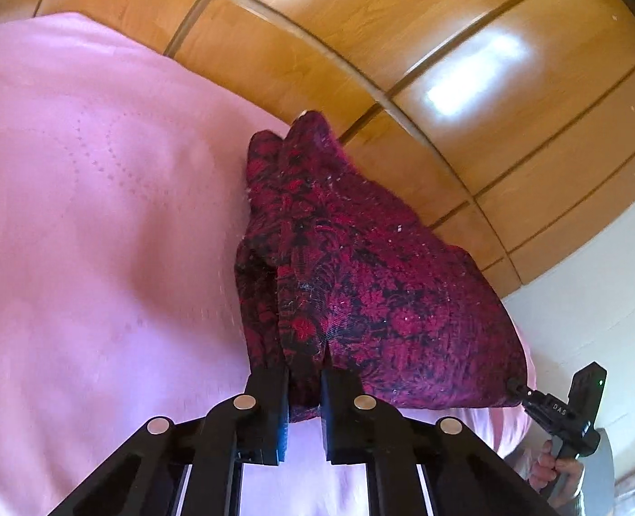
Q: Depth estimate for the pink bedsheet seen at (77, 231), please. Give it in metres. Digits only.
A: 0.111
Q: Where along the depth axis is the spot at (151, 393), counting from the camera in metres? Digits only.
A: 0.102
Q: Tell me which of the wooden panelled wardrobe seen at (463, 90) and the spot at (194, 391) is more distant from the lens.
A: wooden panelled wardrobe seen at (463, 90)
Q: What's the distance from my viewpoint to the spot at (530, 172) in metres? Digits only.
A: 0.585
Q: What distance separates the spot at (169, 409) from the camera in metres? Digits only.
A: 0.104
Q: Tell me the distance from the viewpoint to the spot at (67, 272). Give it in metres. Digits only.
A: 0.098
